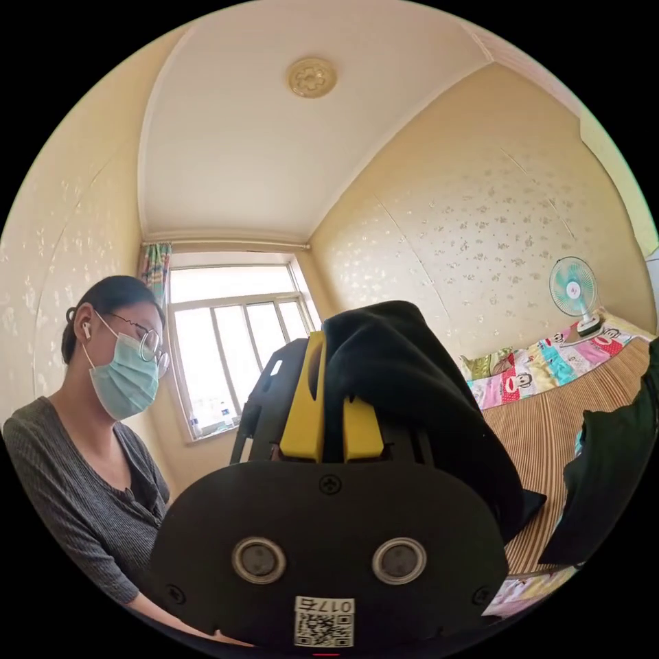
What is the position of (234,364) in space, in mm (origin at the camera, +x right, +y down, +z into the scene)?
(-1284, 376, 2416)

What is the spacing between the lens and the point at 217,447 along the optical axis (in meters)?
1.76

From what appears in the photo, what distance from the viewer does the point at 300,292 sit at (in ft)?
11.17

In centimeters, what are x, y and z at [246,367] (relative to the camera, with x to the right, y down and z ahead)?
(-113.9, 42.8, 248.5)

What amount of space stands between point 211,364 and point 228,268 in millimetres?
1696

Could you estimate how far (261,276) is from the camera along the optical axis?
319.1 cm

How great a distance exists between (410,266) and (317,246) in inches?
76.97

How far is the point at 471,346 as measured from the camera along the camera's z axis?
173.5cm

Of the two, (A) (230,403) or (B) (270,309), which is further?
(B) (270,309)

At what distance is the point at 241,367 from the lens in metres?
2.45

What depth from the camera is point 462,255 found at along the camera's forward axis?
164.9 cm

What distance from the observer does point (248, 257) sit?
2.98 m

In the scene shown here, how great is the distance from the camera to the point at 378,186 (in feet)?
7.21

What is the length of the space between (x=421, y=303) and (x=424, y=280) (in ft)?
0.91

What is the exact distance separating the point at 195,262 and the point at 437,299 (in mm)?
3589

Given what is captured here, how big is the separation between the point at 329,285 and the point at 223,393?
244.1cm

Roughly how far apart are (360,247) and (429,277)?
3.885 ft

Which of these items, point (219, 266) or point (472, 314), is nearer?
point (472, 314)

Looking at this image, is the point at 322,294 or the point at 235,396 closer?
the point at 235,396

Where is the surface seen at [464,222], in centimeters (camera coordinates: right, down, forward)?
(148.3, -124.4, 153.2)

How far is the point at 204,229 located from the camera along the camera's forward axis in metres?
2.45
